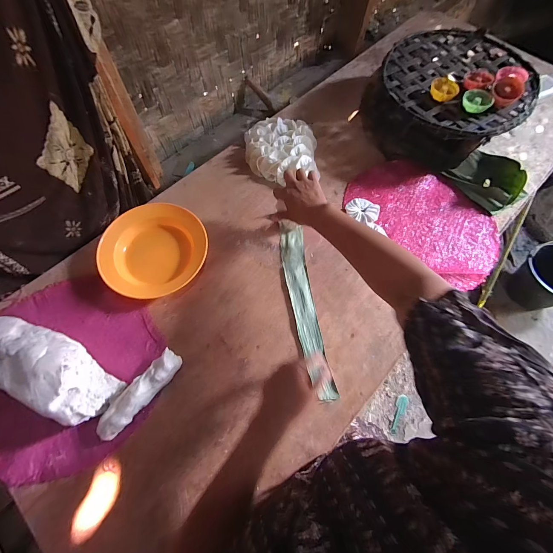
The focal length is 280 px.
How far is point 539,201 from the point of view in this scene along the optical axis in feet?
5.780

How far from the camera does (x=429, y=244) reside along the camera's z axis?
65.5cm

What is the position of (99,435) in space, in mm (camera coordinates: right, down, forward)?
(-289, 261, 465)

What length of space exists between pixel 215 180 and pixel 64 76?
33.2cm

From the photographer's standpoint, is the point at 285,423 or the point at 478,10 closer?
the point at 285,423

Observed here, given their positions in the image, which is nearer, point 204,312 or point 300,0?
point 204,312

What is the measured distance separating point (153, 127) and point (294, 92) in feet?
1.622

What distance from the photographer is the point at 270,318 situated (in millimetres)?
575

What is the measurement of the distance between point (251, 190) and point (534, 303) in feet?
5.445

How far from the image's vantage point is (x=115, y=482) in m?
0.455

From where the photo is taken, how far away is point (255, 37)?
2.624ft

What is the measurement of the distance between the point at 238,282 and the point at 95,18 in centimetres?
48.0

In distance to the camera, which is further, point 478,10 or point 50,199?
point 478,10

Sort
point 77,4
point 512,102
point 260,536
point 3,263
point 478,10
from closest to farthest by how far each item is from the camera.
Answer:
point 260,536
point 77,4
point 3,263
point 512,102
point 478,10

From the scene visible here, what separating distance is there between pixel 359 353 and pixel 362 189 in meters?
0.400

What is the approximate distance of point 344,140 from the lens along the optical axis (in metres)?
0.771

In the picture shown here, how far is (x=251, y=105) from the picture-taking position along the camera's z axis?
0.930 meters

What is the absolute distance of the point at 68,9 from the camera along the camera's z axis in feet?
1.272

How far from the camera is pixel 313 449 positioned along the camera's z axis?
48.7 centimetres

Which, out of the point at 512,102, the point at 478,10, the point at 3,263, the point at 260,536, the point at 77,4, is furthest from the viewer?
the point at 478,10

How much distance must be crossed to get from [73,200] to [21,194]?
0.293ft

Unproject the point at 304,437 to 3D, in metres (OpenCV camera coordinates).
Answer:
(0.049, 0.279, 0.493)

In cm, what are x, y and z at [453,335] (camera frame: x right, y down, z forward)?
(17.3, 5.7, 27.6)
